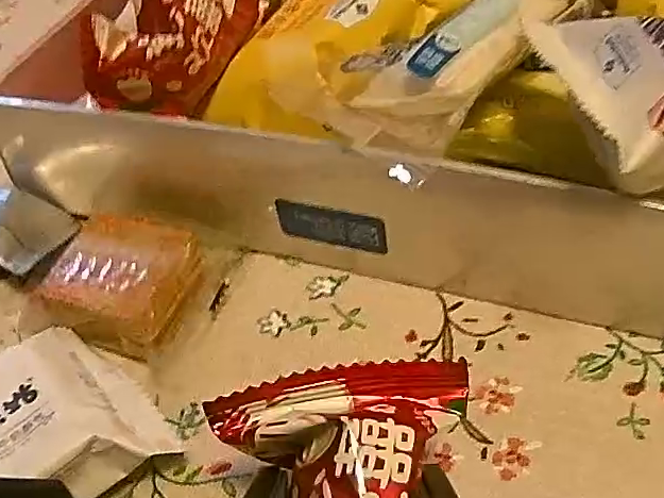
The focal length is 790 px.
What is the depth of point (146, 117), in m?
0.214
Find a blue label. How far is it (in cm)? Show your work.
Location: (315, 225)
Endpoints: (277, 215), (386, 237)
Apparent span = √((386 − 277)² + (237 − 215)²) = 111 px
True span ≈ 3.2 cm
Depth = focal length × true span / apparent span = 790 × 3.2 / 111 = 22.8 cm
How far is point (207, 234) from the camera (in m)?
0.237
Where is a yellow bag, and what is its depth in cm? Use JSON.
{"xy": [333, 18], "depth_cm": 23.7}
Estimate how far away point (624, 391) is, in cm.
19.4
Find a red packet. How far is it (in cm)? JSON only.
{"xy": [162, 56], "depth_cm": 22.1}
